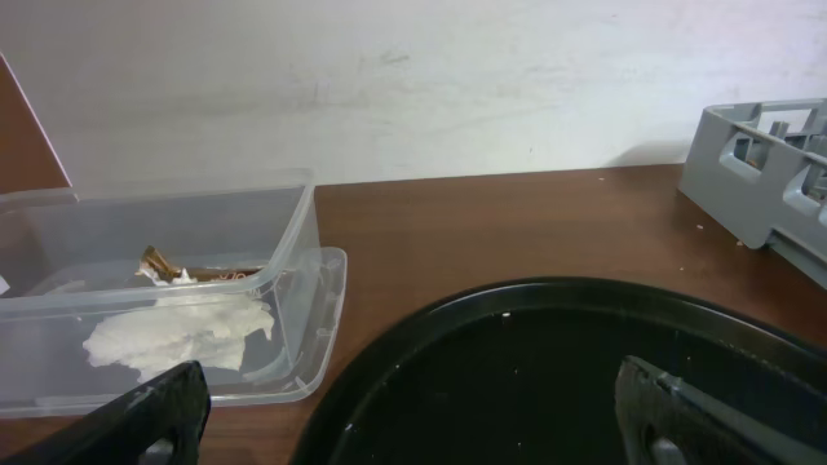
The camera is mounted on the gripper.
**Along the gripper's pointing direction, how far is the fingertip plane from the shallow black tray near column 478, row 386? No need to be exact. Write numbers in words.**
Fifteen centimetres.

**Estimate how far the shallow black tray sits to the left or right of the gripper tips. No need to be exact. Write numbers in words.**
Five centimetres to the right.

**In the gripper frame, how far must I translate up or down so I'm aligned with the shallow black tray? No need to be exact. Write numbers in words.**
Fifteen centimetres down.

